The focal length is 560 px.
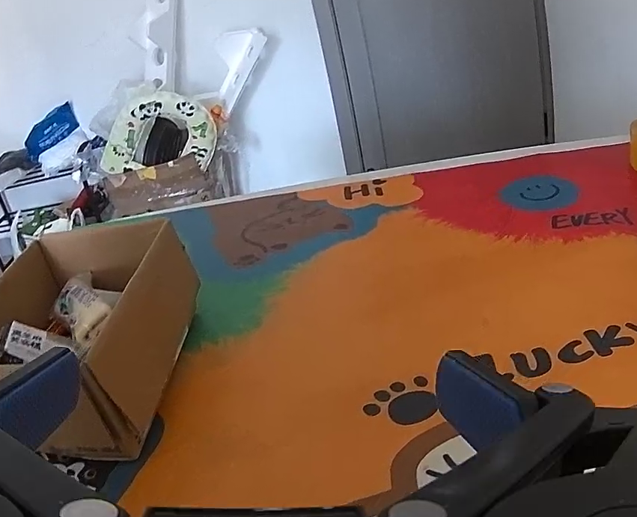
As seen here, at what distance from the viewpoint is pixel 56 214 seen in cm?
194.3

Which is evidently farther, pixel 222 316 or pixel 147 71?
pixel 147 71

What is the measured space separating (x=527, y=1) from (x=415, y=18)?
44.6cm

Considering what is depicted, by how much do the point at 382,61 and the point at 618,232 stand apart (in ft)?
5.372

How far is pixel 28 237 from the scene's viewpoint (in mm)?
1873

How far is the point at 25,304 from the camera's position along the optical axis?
1.552 ft

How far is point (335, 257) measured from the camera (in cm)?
57.5

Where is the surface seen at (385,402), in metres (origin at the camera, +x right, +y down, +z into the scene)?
(0.049, 0.103, 0.390)

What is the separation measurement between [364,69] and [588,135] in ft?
2.802

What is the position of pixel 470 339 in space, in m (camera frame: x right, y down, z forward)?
(0.120, 0.064, 0.427)

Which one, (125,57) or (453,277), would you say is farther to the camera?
(125,57)

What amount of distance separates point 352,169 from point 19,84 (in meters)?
1.443

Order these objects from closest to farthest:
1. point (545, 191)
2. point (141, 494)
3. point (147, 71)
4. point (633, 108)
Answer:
1. point (141, 494)
2. point (545, 191)
3. point (633, 108)
4. point (147, 71)

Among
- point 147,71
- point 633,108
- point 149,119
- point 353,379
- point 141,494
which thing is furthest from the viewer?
point 147,71

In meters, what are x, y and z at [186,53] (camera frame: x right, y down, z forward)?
(-0.486, -0.771, 1.962)

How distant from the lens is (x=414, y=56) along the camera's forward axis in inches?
77.45

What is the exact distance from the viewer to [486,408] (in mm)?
106

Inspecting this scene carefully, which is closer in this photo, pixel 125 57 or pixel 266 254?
pixel 266 254

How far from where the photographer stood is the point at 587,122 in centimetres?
169.7

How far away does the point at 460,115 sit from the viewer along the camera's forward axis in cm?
207.9

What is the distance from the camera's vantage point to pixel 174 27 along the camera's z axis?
186.1 cm

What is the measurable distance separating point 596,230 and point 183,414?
1.385 feet

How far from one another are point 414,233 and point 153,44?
161.3 cm
